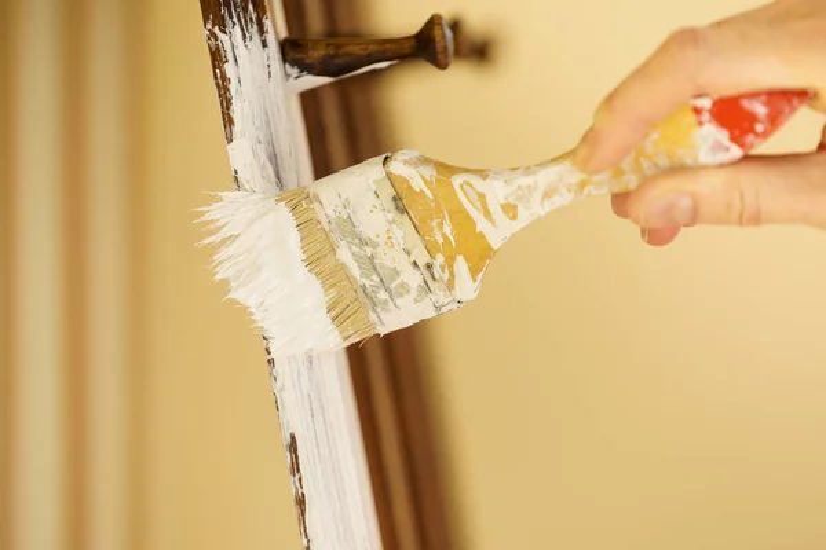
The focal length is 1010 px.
From the viewpoint of this photo, the paintbrush bristles at (x=285, y=271) is 31.4 centimeters away.
Of the brush handle at (x=555, y=182) and the surface at (x=372, y=47), nearest the camera position is the brush handle at (x=555, y=182).
Of the two, the paintbrush and the turned wood knob at (x=369, y=50), the one nearest the camera is the paintbrush.
The range from the camera to the surface at (x=106, y=257) is 40.3 centimeters.
The estimated depth of the surface at (x=642, y=354) from the camera is 39.7 centimeters.
The Euclidean distance from the brush handle at (x=555, y=182) to the paintbrush bristles at (x=285, y=271) measures 8.7 centimeters.
